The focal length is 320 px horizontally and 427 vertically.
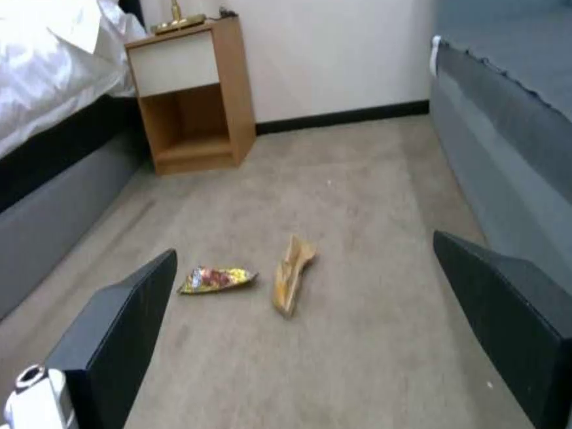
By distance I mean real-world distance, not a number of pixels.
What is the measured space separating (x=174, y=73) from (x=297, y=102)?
1.882 feet

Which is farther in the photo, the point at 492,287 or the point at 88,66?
the point at 88,66

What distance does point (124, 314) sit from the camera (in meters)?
0.09

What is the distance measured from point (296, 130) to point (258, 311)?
1005mm

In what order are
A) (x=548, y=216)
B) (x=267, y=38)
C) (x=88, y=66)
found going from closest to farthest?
(x=548, y=216) → (x=88, y=66) → (x=267, y=38)

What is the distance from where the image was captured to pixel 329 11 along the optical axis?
1391 mm

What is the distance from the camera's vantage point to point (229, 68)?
132.3 cm

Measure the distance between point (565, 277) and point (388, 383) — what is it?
271 millimetres

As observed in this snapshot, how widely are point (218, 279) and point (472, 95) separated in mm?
665

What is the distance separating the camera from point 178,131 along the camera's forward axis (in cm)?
159.6

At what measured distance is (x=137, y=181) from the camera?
1.44m

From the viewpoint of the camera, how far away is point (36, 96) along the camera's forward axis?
921 mm

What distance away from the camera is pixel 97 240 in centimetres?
109.9

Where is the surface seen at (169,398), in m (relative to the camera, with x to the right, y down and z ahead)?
(-0.214, 0.253, 0.586)

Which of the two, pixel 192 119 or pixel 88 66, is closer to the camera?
pixel 88 66

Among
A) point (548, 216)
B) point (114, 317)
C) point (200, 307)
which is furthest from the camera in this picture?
point (200, 307)

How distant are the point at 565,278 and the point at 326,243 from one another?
52.2 centimetres

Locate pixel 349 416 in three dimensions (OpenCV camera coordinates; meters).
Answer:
(0.099, 0.239, 0.510)

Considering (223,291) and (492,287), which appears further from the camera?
(223,291)

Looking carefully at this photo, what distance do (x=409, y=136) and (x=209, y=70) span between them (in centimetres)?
81.8

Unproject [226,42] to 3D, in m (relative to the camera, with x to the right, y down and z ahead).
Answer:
(-0.245, -0.524, 1.307)

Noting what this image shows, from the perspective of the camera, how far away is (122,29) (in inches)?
53.53

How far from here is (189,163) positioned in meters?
1.42
